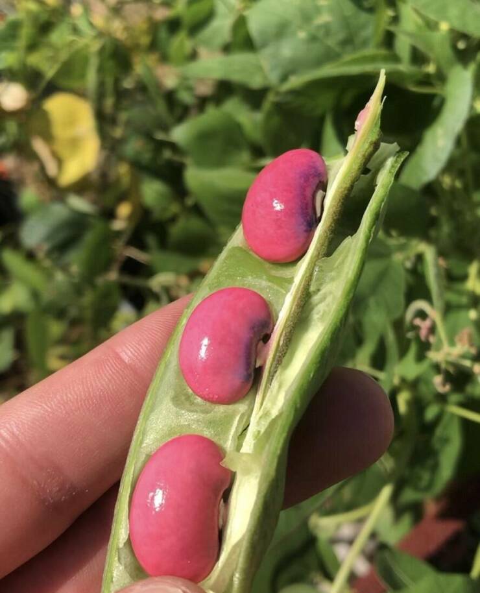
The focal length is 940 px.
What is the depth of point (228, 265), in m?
0.383
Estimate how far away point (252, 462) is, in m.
0.329
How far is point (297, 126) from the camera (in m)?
0.446
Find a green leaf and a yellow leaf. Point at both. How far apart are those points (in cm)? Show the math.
Green leaf: pixel (440, 132), depth ≈ 39.3 cm
Yellow leaf: pixel (67, 136), depth ≈ 56.8 cm
Gap in the image plane ≈ 19.1 cm
Depth gap = 56.8 - 39.3 = 17.5 cm
Total distance = √(gap in the image plane² + depth gap²) = √(19.1² + 17.5²) = 25.9 cm
